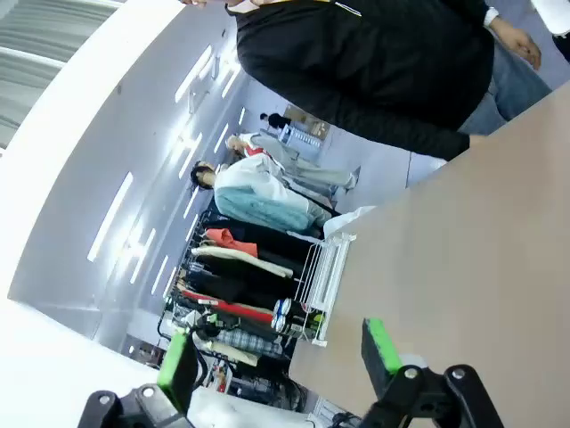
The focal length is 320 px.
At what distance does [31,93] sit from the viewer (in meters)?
1.636

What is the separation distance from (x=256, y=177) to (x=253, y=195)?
110mm

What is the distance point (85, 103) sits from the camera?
182.9cm

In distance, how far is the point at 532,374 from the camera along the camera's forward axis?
0.289 m

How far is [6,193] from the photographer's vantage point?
141.8cm

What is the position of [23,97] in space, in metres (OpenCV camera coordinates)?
(-1.844, -0.863, 1.605)

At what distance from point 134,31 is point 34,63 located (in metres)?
0.831

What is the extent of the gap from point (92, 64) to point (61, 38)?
20.12 inches

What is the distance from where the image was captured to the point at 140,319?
3903 mm

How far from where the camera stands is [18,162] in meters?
1.458

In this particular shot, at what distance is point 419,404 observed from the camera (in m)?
0.084

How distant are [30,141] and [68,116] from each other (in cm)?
32.5

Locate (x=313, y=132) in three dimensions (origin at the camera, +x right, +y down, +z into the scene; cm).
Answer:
(42.3, -135.4, 484.0)

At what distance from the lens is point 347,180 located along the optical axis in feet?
9.981

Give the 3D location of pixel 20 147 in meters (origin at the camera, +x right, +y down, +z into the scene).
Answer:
(-1.615, -0.443, 1.454)

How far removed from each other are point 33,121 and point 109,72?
681mm

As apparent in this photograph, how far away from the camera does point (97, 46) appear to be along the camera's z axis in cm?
177.1
